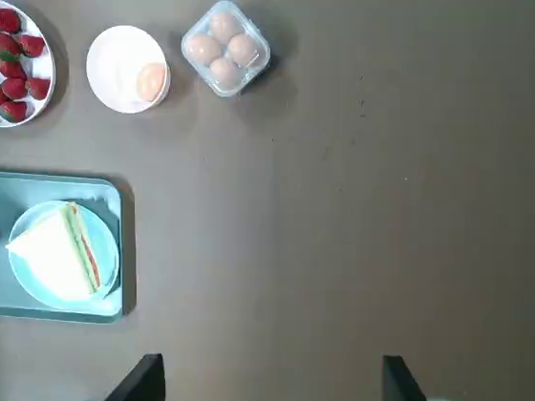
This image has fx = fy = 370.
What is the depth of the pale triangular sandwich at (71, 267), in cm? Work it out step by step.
Actual size ≈ 13.8 cm
Opposite edges: (39, 222), (91, 295)
Size in pixels = √((91 - 39)² + (295 - 222)²) = 90 px
Depth = focal length · actual size / size in pixels = 370 · 13.8 / 90 = 56.7 cm
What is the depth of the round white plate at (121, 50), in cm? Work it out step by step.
Actual size ≈ 12.0 cm
Opposite edges: (89, 82), (165, 56)
Size in pixels = √((165 - 89)² + (82 - 56)²) = 80 px
Depth = focal length · actual size / size in pixels = 370 · 12.0 / 80 = 55.5 cm
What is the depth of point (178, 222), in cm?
60.9
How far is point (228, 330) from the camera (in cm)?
63.9
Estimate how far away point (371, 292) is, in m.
0.615
